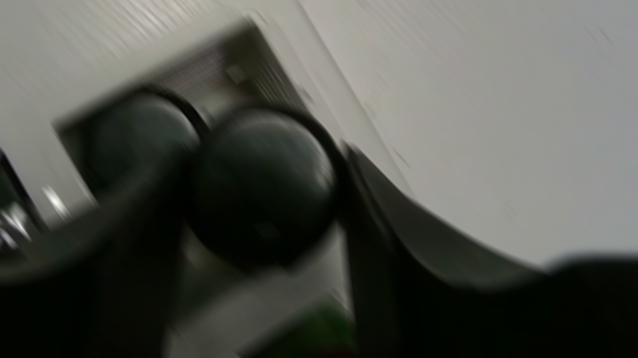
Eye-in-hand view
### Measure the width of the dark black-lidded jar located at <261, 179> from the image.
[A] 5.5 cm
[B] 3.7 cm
B

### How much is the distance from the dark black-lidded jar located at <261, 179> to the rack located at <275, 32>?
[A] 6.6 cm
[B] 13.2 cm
A

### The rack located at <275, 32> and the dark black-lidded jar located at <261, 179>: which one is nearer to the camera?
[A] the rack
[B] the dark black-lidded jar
B

